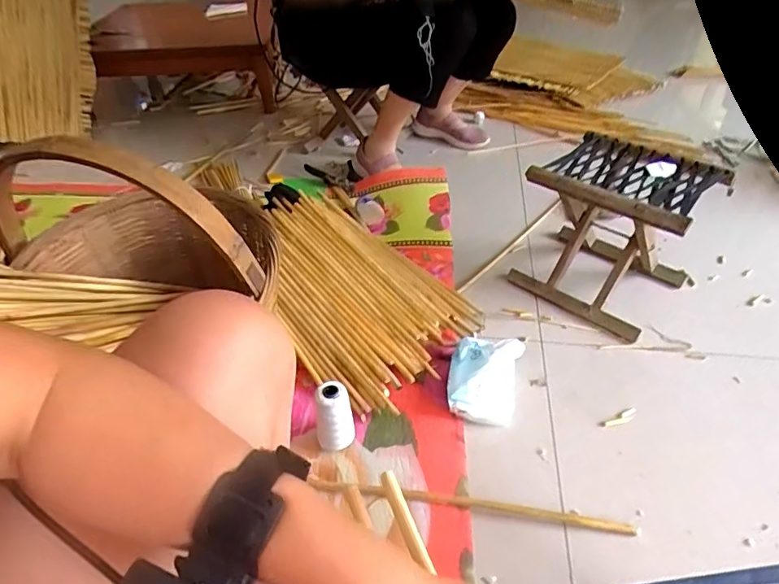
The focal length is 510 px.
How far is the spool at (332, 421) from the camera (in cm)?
75.6
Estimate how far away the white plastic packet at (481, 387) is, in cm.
83.8
